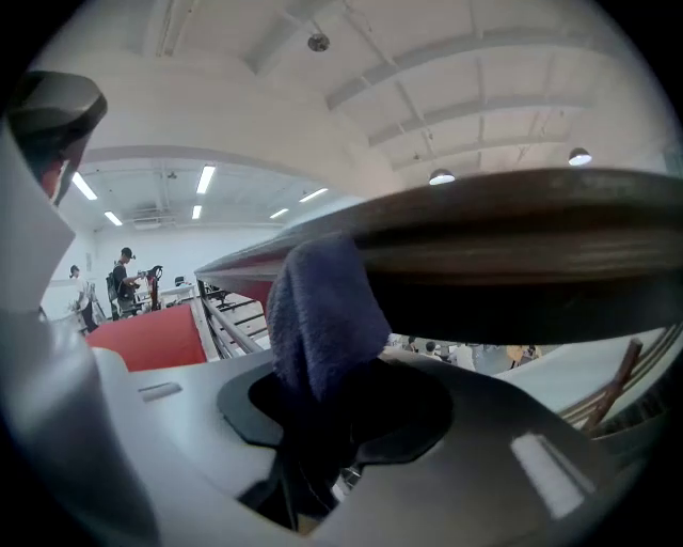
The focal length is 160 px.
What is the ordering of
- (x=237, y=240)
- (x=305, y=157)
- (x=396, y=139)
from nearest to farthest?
1. (x=305, y=157)
2. (x=396, y=139)
3. (x=237, y=240)

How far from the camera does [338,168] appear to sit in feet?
8.164

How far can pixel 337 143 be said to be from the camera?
2427mm

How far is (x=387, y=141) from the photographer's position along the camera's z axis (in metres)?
2.945

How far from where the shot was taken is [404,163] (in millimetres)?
3995

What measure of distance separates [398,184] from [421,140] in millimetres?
1820

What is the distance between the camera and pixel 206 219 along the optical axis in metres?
4.854

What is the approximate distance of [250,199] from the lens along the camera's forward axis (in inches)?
210.44

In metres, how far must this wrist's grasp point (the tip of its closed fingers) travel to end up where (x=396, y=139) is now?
4.521

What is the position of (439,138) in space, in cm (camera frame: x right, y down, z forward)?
(235.6, -311.9, 282.6)

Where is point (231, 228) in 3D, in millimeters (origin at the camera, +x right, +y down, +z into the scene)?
(-4428, -1738, 5814)

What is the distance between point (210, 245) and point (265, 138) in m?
5.648

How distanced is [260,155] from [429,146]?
13.424 ft

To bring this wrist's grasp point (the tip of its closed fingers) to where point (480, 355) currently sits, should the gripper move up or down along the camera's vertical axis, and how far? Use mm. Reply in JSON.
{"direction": "down", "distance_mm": 2337}

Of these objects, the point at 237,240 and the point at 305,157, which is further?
the point at 237,240

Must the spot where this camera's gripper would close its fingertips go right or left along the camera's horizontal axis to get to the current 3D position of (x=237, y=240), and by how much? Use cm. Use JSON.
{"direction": "left", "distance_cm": 423.7}

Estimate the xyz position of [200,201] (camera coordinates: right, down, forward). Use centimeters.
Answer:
(-473.5, -235.4, 426.0)

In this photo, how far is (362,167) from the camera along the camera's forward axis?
3098mm

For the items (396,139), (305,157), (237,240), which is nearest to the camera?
(305,157)

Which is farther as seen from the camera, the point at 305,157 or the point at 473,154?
the point at 473,154

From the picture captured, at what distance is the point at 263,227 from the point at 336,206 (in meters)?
3.623

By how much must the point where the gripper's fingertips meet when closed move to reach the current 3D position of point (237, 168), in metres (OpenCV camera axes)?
(-2.608, -2.681, 3.248)

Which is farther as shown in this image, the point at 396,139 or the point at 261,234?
the point at 261,234

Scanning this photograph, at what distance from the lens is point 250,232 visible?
21.168 feet

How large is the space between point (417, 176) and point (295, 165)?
478.5 cm

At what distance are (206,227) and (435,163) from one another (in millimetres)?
8162

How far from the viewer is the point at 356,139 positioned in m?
2.862
